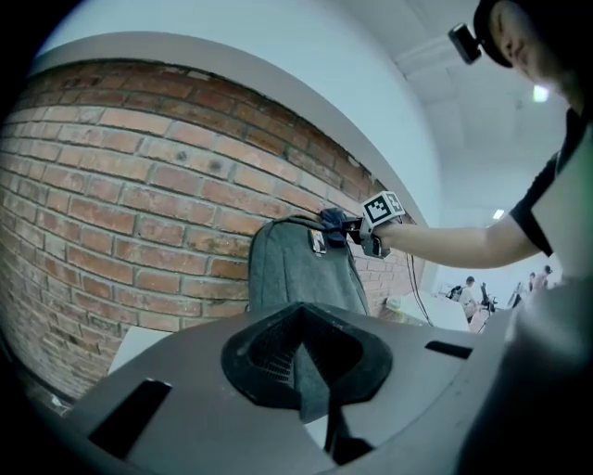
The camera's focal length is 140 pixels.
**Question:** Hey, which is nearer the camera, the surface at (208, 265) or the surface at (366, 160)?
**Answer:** The surface at (208, 265)

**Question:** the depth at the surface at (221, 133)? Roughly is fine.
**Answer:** Approximately 27 centimeters

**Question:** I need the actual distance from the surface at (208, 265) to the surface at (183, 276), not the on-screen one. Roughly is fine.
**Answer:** Approximately 6 centimeters

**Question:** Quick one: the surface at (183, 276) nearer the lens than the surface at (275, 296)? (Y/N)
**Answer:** N

